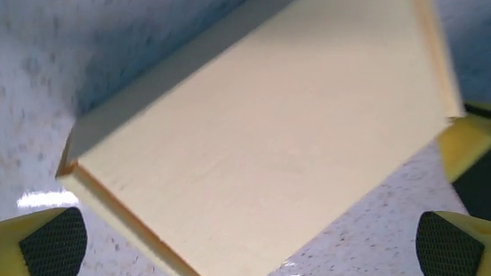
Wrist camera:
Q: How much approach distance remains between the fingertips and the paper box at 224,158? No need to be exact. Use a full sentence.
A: In the pointing direction, the distance still to close between the jaws and the paper box at 224,158 is 4 cm.
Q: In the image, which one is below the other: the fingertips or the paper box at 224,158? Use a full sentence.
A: In the image, the fingertips are below the paper box at 224,158.
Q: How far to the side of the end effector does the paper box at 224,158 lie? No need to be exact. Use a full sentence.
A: With respect to the gripper tips, the lateral displacement of the paper box at 224,158 is 1 cm left.
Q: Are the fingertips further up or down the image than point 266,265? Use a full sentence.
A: In the image, the fingertips appear further up.
